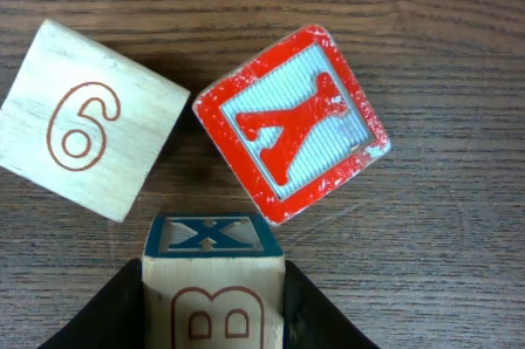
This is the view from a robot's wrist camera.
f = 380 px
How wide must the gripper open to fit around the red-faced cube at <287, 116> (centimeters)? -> 3.0 cm or so.
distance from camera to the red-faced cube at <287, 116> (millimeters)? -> Close to 74 mm.
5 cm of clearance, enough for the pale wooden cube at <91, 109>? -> Yep
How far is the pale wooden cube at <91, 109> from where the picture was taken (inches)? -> Somewhere near 2.8 in.
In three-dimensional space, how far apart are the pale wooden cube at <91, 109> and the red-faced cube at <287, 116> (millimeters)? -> Roughly 37 mm in a straight line.
